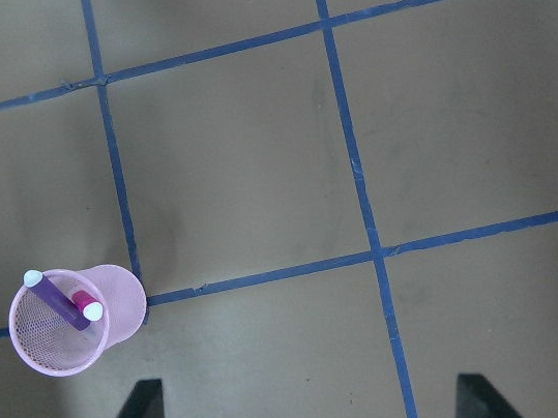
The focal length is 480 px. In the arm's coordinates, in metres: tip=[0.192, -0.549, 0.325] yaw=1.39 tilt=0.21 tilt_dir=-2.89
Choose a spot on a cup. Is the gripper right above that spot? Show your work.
Cup: at (41, 342)
Spot straight below the gripper: (314, 297)
Gap right in the image ≈ -0.247 m
Gap up in the image ≈ -0.032 m
Image right, in the arm's axes = (cos(yaw), sin(yaw)) = (cos(1.39), sin(1.39)) = (0.180, 0.984)
Image up, in the arm's axes = (-sin(yaw), cos(yaw)) = (-0.984, 0.180)
Move = gap right × image right + gap up × image up = -0.247 × (0.180, 0.984) + (-0.032) × (-0.984, 0.180) = (-0.013, -0.249) m
New position = tip + move = (0.192, -0.549) + (-0.013, -0.249) = (0.179, -0.798) m
Distance to move = √((-0.013)² + (-0.249)²) = 0.249 m
Lined up (within 0.02 m)? 0.249 ≥ 0.02, so no
